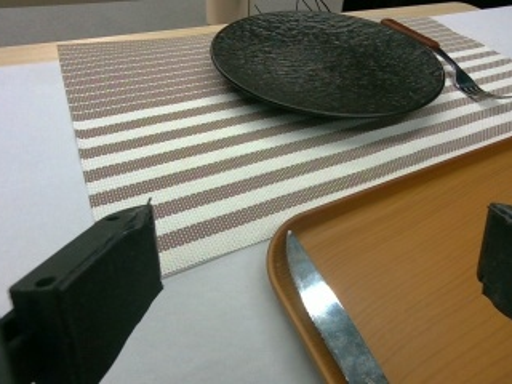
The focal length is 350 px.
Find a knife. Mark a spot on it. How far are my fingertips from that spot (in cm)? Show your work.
Where the fingertips would meet: pixel (320, 215), depth ≈ 11.4 cm
Knife: pixel (360, 368), depth ≈ 14.0 cm
Forward = object depth − fingertip depth = 14.0 − 11.4 = 2.6 cm
Right of the fingertips ≈ 1.9 cm
Down from the fingertips ≈ 6.4 cm
Distance = √(forward² + right² + down²) = √(2.6² + 1.9² + 6.4²) = 7.2 cm
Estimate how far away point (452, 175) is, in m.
0.239
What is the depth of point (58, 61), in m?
0.308
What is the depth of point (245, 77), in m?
0.275
